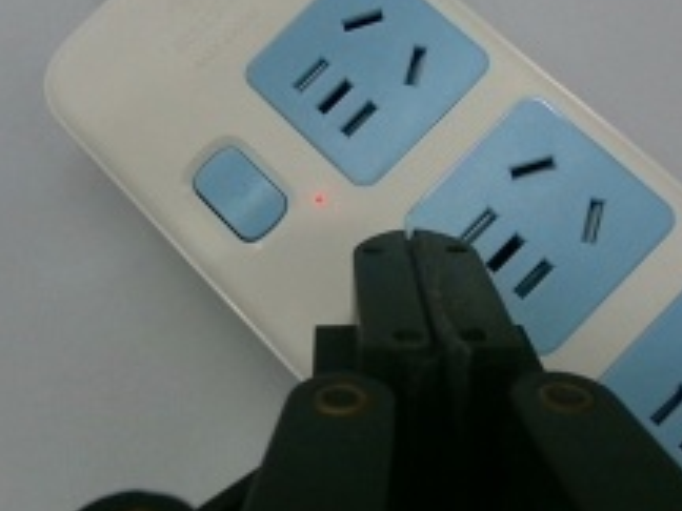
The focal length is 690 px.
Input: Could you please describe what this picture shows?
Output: A black gripper is held over a cream power strip with blue socket panels, lying on a plain grey surface.
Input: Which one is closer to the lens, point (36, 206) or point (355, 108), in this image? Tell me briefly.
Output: point (355, 108)
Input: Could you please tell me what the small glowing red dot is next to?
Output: The blue rocker switch
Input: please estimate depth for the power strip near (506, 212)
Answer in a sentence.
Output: I'd say 11.8 centimetres.
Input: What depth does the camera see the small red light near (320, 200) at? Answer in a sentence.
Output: The camera is 12.4 centimetres from the small red light near (320, 200).
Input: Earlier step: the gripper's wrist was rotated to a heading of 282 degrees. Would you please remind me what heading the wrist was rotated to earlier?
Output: The wrist was rotated to a heading of 282 degrees.
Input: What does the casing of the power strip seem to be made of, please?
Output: Plastic
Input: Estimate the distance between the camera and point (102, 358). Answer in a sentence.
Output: Its depth is about 15.6 centimetres.
